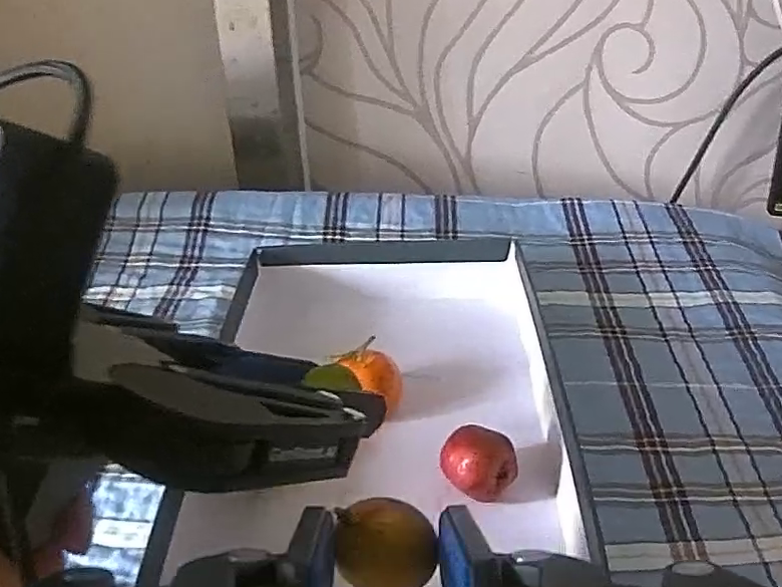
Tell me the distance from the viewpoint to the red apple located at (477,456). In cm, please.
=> about 32.2 cm
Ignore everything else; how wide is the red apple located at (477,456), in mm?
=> about 35 mm
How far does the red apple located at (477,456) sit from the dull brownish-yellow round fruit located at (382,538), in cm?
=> about 19.3 cm
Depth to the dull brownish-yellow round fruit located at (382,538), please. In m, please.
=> about 0.134 m
